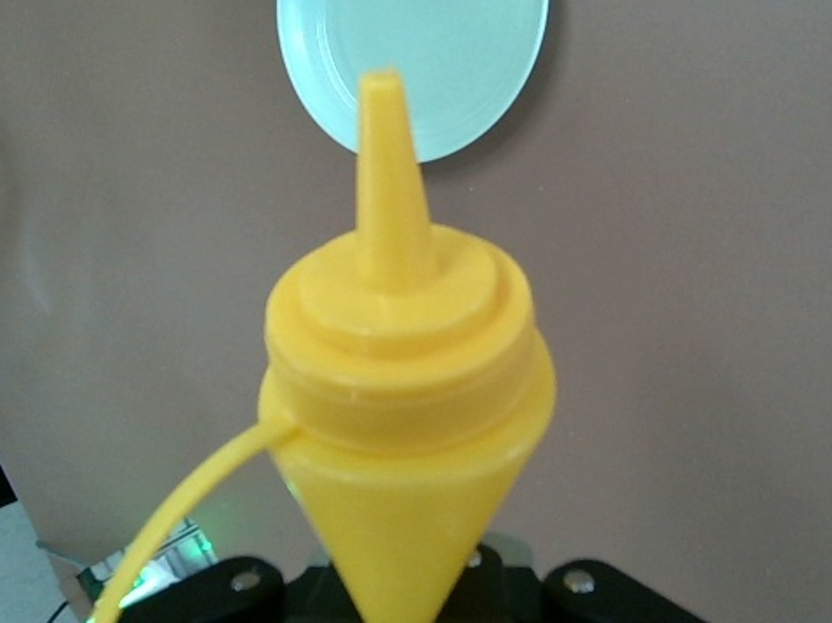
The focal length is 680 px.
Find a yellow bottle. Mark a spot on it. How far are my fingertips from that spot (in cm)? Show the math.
Where the fingertips would meet: pixel (436, 509), depth ≈ 16.4 cm
Yellow bottle: pixel (409, 378), depth ≈ 9.0 cm
Ahead = object depth - fingertip depth = 9.0 - 16.4 = -7.4 cm
Right of the fingertips ≈ 0.1 cm
Down from the fingertips ≈ -4.4 cm
Total distance = √(ahead² + right² + down²) = √((-7.4)² + 0.1² + (-4.4)²) = 8.6 cm
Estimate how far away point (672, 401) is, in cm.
40.9
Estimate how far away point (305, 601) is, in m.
0.11
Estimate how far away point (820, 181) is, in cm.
35.5
